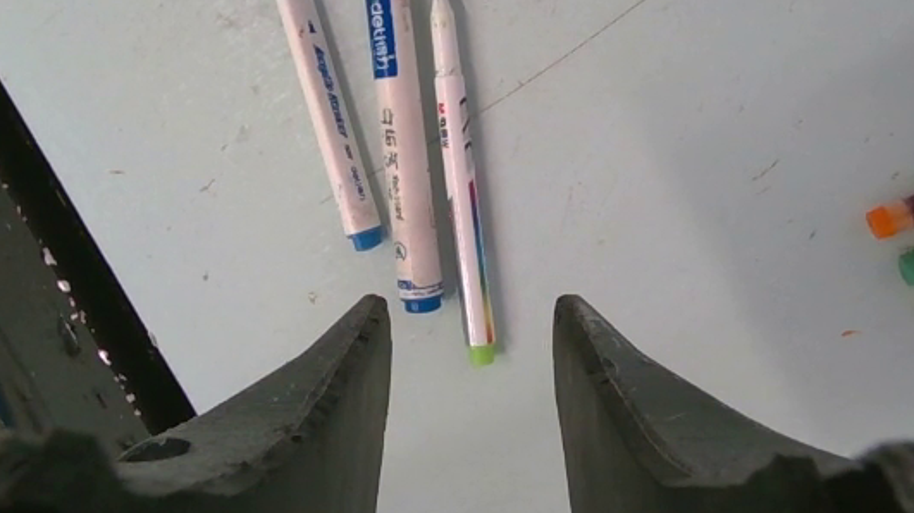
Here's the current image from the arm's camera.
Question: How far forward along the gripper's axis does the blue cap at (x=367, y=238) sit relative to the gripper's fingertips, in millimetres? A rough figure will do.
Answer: 80 mm

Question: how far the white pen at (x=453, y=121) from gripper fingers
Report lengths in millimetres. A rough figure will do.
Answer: 115 mm

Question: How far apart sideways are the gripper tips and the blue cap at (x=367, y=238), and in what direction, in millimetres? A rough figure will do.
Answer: 36 mm left

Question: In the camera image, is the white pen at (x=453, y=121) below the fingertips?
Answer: no

